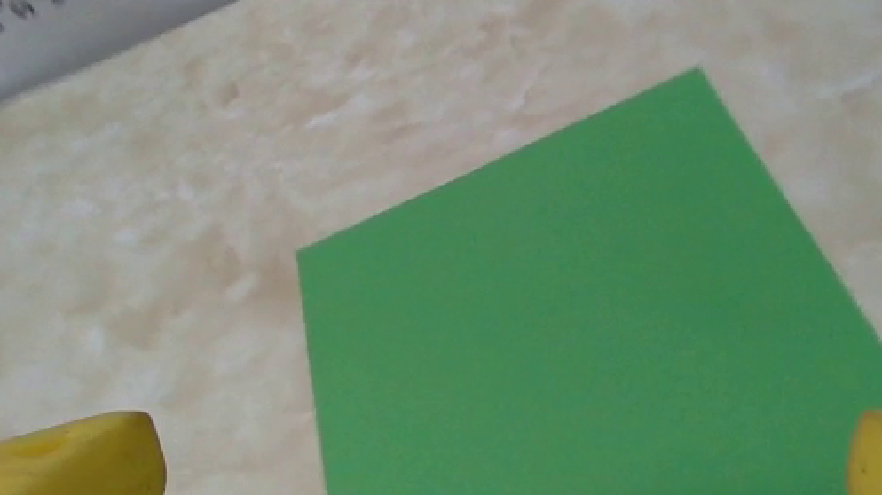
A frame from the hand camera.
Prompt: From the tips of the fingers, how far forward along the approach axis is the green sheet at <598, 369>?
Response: 12.3 cm

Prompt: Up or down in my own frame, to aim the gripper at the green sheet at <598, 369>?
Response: Down

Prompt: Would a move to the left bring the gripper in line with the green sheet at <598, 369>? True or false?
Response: False

